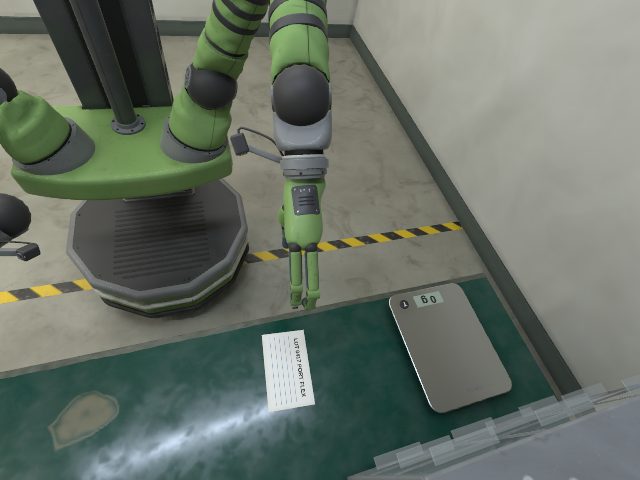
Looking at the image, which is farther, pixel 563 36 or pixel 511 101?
pixel 511 101

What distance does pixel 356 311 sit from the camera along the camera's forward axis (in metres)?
0.68

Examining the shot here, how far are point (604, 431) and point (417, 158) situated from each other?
76.91 inches

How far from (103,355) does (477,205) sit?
1680 millimetres

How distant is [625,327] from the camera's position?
3.840ft

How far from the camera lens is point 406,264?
1.68 metres

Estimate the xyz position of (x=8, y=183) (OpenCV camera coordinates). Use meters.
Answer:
(-1.428, -0.259, 1.600)

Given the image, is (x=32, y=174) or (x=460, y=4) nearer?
(x=32, y=174)

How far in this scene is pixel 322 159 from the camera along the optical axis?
448mm

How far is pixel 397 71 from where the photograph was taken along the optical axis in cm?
226.3

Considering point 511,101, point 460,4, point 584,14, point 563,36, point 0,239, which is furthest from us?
point 460,4

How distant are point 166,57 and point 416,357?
251.8 cm

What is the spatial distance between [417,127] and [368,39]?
93.0cm

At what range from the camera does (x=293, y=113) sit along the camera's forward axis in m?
0.43

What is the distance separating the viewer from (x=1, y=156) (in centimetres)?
167.8

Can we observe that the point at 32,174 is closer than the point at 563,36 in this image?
Yes

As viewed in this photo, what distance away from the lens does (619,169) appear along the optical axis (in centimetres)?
111.9

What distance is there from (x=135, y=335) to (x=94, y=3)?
1056mm

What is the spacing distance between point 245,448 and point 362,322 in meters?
0.29

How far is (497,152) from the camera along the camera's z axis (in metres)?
1.58

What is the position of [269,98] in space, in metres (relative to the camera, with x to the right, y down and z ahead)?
(-0.324, -0.909, 2.242)

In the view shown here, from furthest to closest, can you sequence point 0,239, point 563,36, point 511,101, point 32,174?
1. point 511,101
2. point 563,36
3. point 32,174
4. point 0,239

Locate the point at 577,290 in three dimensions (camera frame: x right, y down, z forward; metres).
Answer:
(0.968, 0.190, 1.312)
